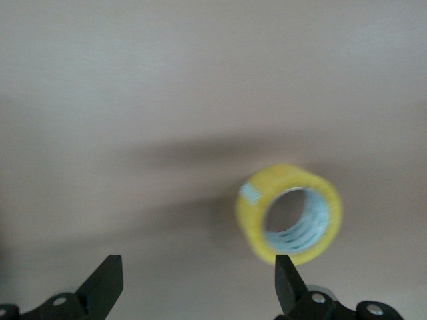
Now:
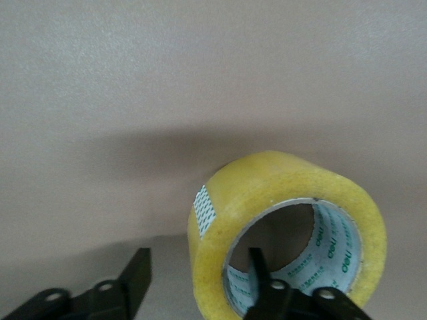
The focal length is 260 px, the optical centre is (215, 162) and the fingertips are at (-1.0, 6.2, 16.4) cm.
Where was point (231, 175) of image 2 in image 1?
[263, 175]
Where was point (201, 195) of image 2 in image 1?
[246, 185]
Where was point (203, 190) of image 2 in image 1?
[247, 184]
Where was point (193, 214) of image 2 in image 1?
[240, 196]
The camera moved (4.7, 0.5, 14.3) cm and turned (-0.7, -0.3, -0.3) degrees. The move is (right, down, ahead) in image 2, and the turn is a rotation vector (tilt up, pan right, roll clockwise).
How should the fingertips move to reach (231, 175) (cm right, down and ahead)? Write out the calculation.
Same point in image 1: (263, 175)
Lens distortion: small
With the camera's turn undone = (263, 175) rotated by (0.7, 0.3, 0.3) degrees = (264, 172)
Disparity in x = 264 - 231 = 33 px
Pixels from centre = 264 - 215 = 49 px
Depth = (focal length * move right - pixels from centre * move ahead) / disparity = (260 * 4.7 - 49 * 14.3) / 33 = (1222 - 700.7) / 33 = 521.3 / 33 = 15.8 cm
Right of the camera = (x - centre x) * depth / focal length = (231 - 215) * 15.8 / 260 = 1.0 cm
Down from the camera = (y - centre y) * depth / focal length = (175 - 162) * 15.8 / 260 = 0.8 cm
From the fingertips = (right, down, depth) - fingertips = (1.0, 0.8, 15.8) - (-1.0, 6.2, 16.4) = (2.0, -5.4, -0.6) cm
If I closed now, would that point be between the fingertips? no
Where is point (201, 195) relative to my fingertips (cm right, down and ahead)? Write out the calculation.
Same point in image 1: (246, 185)
Lens distortion: small
With the camera's turn undone = (246, 185) rotated by (0.7, 0.3, 0.3) degrees = (247, 182)
Disparity in x = 247 - 201 = 46 px
Pixels from centre = 247 - 215 = 32 px
Depth = (focal length * move right - pixels from centre * move ahead) / disparity = (260 * 4.7 - 32 * 14.3) / 46 = (1222 - 457.6) / 46 = 764.4 / 46 = 16.6 cm
Right of the camera = (x - centre x) * depth / focal length = (201 - 215) * 16.6 / 260 = -0.9 cm
Down from the camera = (y - centre y) * depth / focal length = (195 - 162) * 16.6 / 260 = 2.1 cm
From the fingertips = (right, down, depth) - fingertips = (-0.9, 2.1, 16.6) - (-1.0, 6.2, 16.4) = (0.1, -4.1, 0.2) cm
If I closed now, would that point be between the fingertips? no
